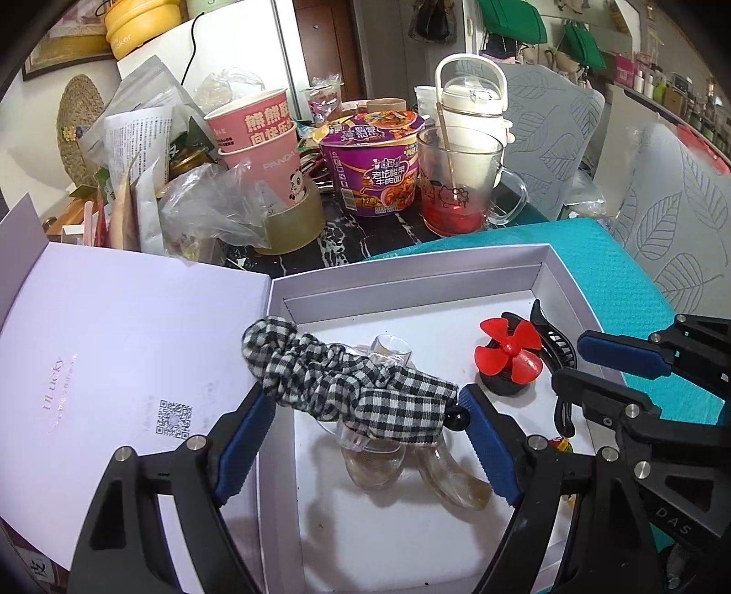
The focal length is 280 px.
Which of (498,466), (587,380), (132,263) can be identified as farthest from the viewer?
(132,263)

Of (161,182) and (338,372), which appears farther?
(161,182)

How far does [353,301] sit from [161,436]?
162mm

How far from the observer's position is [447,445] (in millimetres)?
163

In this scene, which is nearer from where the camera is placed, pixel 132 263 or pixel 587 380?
pixel 587 380

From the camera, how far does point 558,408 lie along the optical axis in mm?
154

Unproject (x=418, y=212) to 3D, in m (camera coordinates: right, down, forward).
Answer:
(0.067, -0.120, 0.329)

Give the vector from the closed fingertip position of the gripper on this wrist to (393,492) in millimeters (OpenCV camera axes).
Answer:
(19, 80, 18)

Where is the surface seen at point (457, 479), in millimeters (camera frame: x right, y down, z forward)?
(48, 88, 120)

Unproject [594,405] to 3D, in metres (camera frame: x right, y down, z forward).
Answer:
(0.098, 0.041, 0.084)

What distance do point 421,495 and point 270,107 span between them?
1.066ft

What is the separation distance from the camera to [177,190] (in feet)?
0.502

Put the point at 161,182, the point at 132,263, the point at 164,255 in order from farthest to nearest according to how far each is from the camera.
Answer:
1. the point at 161,182
2. the point at 164,255
3. the point at 132,263

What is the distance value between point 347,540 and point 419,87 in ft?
1.855

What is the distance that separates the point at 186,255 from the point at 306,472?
209mm

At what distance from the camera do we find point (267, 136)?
0.211m

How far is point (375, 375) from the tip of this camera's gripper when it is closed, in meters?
0.029

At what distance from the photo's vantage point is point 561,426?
14.6 centimetres

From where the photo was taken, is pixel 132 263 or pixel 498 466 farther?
pixel 132 263

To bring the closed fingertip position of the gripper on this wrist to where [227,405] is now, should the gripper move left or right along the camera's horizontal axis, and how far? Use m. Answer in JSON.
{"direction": "left", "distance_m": 0.071}

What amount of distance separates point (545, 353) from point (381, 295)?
0.135 meters

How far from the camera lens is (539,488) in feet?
0.163

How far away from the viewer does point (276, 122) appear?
20.8 centimetres

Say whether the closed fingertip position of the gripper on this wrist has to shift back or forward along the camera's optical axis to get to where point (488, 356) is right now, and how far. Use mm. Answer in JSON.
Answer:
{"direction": "forward", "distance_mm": 36}

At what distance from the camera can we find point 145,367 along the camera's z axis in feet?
0.382

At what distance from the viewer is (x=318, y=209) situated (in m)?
0.317

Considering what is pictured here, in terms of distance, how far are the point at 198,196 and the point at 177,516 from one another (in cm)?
19.7
